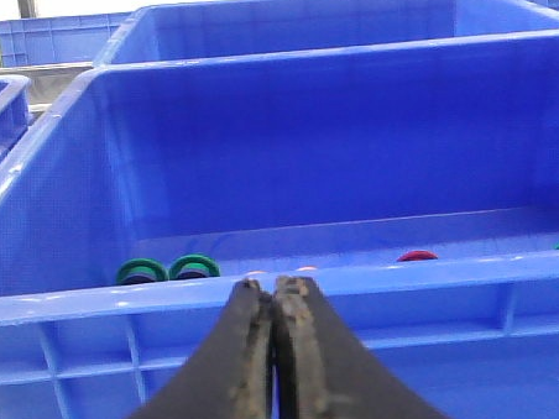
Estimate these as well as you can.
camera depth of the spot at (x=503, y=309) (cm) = 21.9
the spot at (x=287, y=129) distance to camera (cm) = 50.9
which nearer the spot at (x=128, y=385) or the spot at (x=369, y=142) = spot at (x=128, y=385)
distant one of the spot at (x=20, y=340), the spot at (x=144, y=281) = spot at (x=144, y=281)
